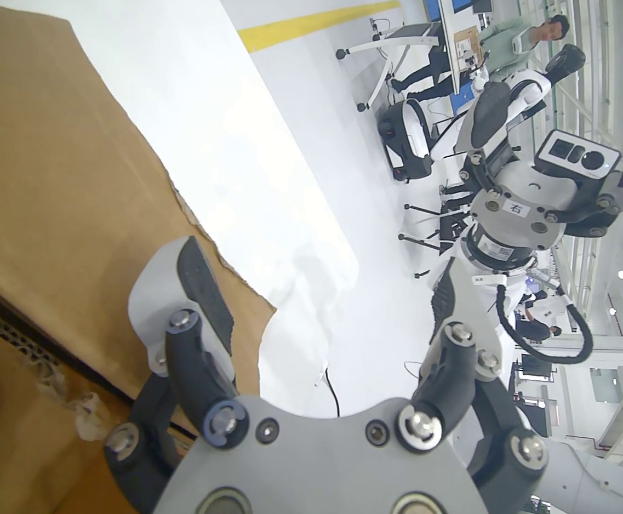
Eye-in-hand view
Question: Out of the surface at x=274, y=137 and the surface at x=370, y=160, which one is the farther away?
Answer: surface at x=370, y=160

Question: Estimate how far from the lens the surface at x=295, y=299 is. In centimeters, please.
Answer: 38.9

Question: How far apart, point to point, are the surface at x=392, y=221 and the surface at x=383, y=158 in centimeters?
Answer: 59.7

